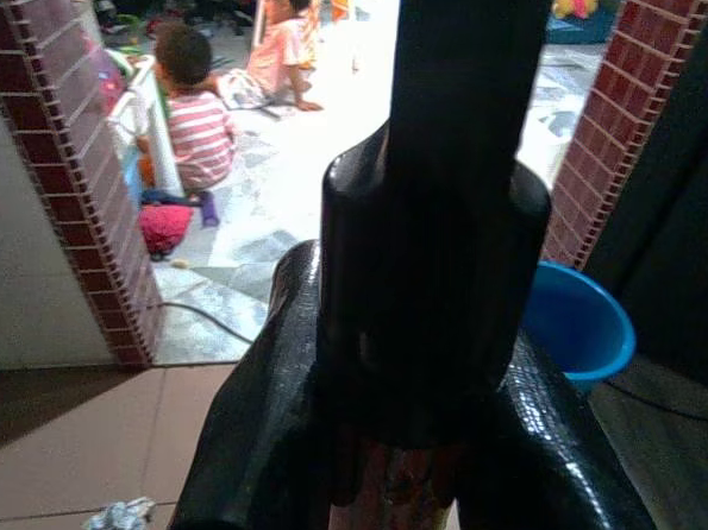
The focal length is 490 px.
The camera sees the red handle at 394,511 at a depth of 7.2cm.
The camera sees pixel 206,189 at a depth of 148.0cm.
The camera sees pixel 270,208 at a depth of 144.4cm.
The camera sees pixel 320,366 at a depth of 6.4cm.
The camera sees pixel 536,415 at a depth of 6.0cm.
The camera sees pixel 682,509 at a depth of 82.5cm.
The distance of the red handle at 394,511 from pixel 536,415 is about 2.8cm.
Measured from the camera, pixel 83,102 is 71.5cm away.
